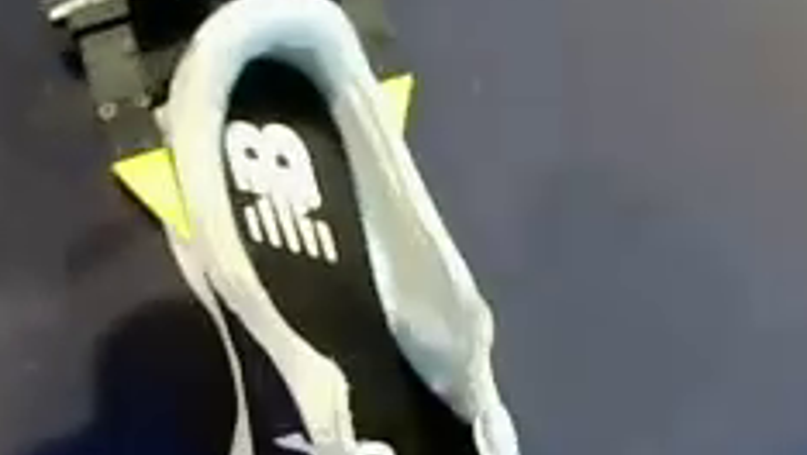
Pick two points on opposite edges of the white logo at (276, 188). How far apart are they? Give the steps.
Actual span ≈ 5.0 cm
Edge pixels: (259, 125), (294, 251)
Span in the image = √((294 - 259)² + (251 - 125)²) = 131 px
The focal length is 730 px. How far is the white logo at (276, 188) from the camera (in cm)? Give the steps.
Distance from the camera = focal length · actual span / span in the image = 730 · 5.0 / 131 = 27.9 cm
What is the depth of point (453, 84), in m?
0.34
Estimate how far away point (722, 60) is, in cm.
40.6
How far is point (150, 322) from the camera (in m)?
0.28
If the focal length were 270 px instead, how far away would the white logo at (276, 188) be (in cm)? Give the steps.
Distance from the camera = focal length · actual span / span in the image = 270 · 5.0 / 131 = 10.3 cm
